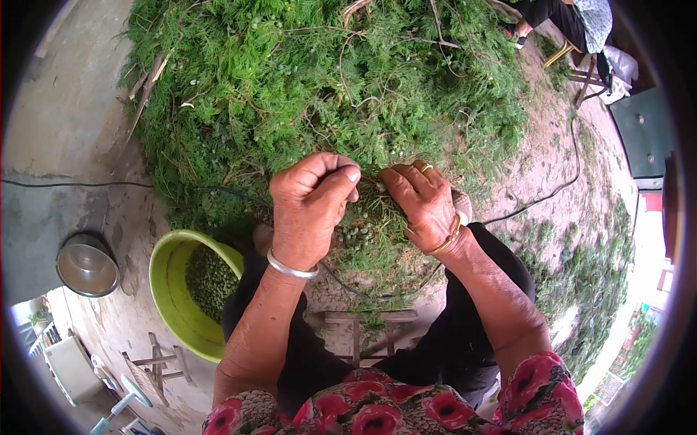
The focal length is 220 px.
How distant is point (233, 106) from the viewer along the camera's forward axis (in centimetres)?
42.4

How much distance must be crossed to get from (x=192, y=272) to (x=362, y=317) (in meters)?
0.650

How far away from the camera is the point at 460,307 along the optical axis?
334mm

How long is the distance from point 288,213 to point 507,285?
0.902 feet

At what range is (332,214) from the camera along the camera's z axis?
0.194m

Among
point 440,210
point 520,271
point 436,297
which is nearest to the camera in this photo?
point 440,210

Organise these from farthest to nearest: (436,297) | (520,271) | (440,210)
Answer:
(436,297) → (520,271) → (440,210)

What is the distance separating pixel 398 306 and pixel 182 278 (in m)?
0.808

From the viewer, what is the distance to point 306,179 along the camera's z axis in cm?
19.8

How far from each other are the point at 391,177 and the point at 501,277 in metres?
0.191

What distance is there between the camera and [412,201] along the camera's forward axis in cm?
21.8

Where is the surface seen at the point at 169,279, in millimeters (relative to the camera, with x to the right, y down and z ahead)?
(-626, 260, 618)

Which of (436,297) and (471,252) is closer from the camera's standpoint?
(471,252)

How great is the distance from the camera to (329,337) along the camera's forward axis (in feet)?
2.311

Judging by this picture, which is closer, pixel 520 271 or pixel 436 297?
pixel 520 271

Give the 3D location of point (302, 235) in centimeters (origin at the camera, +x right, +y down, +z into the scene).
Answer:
(-3.1, 2.3, 18.7)

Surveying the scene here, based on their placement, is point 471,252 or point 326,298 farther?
point 326,298

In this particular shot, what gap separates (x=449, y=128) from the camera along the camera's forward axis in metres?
0.626

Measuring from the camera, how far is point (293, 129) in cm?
64.5

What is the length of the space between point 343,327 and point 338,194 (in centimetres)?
66.2

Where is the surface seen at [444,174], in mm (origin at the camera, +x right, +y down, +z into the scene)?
(345, -114, 670)

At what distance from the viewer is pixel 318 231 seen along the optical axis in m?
0.189

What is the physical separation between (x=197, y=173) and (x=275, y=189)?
0.538 m
